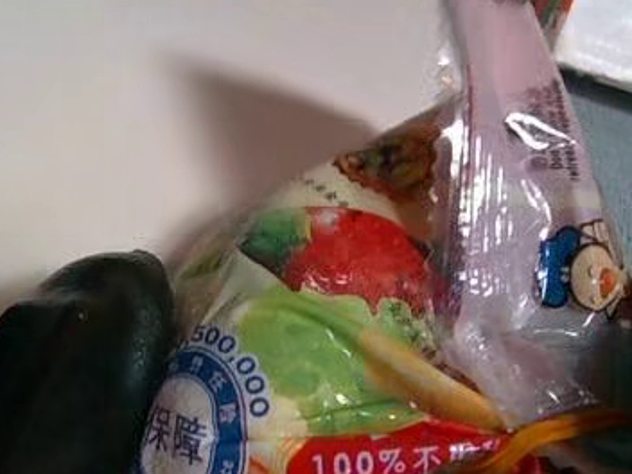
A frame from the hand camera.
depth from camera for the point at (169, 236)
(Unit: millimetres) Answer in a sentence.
The point at (169, 236) sits 126 millimetres from the camera.
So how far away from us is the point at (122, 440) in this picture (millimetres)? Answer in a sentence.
The range from the camera to the point at (122, 440) is 80 millimetres.
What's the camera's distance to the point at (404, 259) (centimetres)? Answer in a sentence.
Seen from the camera, the point at (404, 259) lies at a depth of 8.7 centimetres.
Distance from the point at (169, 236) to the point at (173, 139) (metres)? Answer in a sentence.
The distance of the point at (173, 139) from the point at (169, 236) is about 0.025 metres.
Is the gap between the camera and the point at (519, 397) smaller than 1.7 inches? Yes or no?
no
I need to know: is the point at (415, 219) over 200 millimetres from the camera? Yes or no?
no
